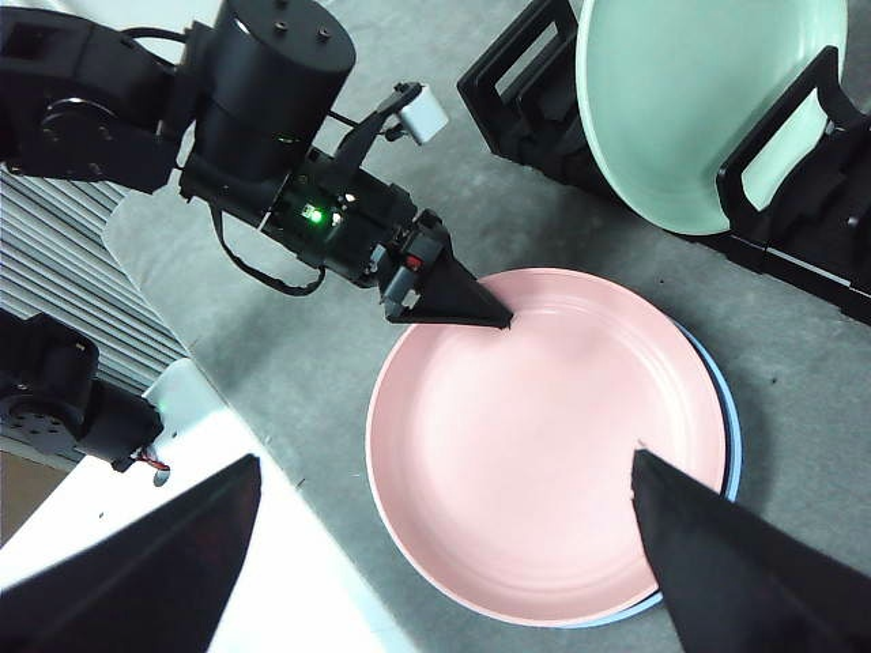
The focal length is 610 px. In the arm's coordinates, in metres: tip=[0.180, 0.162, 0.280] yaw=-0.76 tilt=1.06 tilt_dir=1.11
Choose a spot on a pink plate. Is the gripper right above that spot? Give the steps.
Pink plate: pixel (545, 436)
Spot straight below the gripper: (681, 650)
Gap right in the image ≈ -0.054 m
Gap up in the image ≈ 0.121 m
Image right, in the arm's axes = (cos(yaw), sin(yaw)) = (cos(-0.76), sin(-0.76)) = (0.725, -0.689)
Image up, in the arm's axes = (-sin(yaw), cos(yaw)) = (0.689, 0.725)
Move = gap right × image right + gap up × image up = -0.054 × (0.725, -0.689) + 0.121 × (0.689, 0.725) = (0.044, 0.125) m
Target = tip + move = (0.180, 0.162) + (0.044, 0.125) = (0.224, 0.287) m
Length of the move = √(0.044² + 0.125²) = 0.133 m
Lined up (within 0.02 m)? 0.133 ≥ 0.02, so no
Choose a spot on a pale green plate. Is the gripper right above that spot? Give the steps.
Pale green plate: pixel (694, 95)
Spot straight below the gripper: (681, 650)
Gap right in the image ≈ 0.084 m
Gap up in the image ≈ 0.284 m
Image right, in the arm's axes = (cos(yaw), sin(yaw)) = (cos(-0.76), sin(-0.76)) = (0.725, -0.689)
Image up, in the arm's axes = (-sin(yaw), cos(yaw)) = (0.689, 0.725)
Move = gap right × image right + gap up × image up = 0.084 × (0.725, -0.689) + 0.284 × (0.689, 0.725) = (0.257, 0.148) m
Target = tip + move = (0.180, 0.162) + (0.257, 0.148) = (0.437, 0.310) m
Length of the move = √(0.257² + 0.148²) = 0.297 m
Lined up (within 0.02 m)? 0.297 ≥ 0.02, so no
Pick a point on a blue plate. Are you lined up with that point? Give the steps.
Blue plate: pixel (732, 436)
Spot straight below the gripper: (681, 650)
Gap right in the image ≈ 0.051 m
Gap up in the image ≈ 0.097 m
Image right, in the arm's axes = (cos(yaw), sin(yaw)) = (cos(-0.76), sin(-0.76)) = (0.725, -0.689)
Image up, in the arm's axes = (-sin(yaw), cos(yaw)) = (0.689, 0.725)
Move = gap right × image right + gap up × image up = 0.051 × (0.725, -0.689) + 0.097 × (0.689, 0.725) = (0.104, 0.035) m
Target = tip + move = (0.180, 0.162) + (0.104, 0.035) = (0.284, 0.197) m
Length of the move = √(0.104² + 0.035²) = 0.110 m
Lined up (within 0.02 m)? 0.110 ≥ 0.02, so no
